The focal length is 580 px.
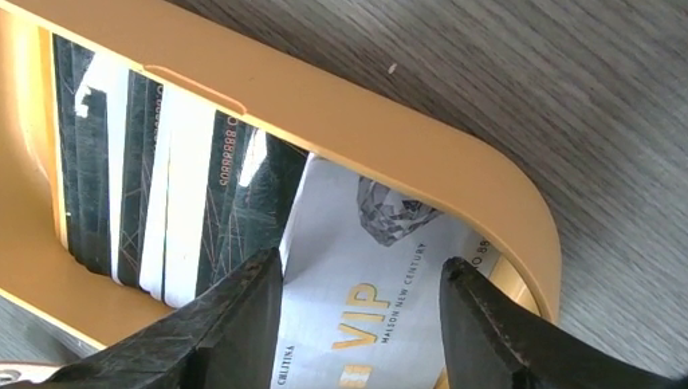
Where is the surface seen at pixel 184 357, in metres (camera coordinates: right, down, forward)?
(-0.022, 0.023, 0.083)

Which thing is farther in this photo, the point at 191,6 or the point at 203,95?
the point at 191,6

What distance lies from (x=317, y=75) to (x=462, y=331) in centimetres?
6.9

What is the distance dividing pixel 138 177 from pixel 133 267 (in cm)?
3.6

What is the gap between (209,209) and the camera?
0.544 feet

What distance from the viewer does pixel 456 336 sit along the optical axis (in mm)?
115

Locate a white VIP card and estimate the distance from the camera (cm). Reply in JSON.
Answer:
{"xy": [374, 322], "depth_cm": 16.2}

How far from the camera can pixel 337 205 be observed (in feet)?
0.466

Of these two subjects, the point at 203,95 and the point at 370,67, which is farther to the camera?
the point at 370,67

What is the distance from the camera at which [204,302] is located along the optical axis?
11.0cm

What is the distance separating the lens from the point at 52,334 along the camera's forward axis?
0.891 ft

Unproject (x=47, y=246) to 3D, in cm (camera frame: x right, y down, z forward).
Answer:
(-10.2, 1.8, 20.4)

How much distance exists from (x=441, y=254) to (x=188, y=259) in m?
0.079

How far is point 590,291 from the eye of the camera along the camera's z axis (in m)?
0.157

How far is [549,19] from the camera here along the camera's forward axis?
0.129 metres

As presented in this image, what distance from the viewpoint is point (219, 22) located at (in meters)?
0.163

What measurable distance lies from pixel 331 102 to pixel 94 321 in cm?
11.3

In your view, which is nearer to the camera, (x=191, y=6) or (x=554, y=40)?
(x=554, y=40)
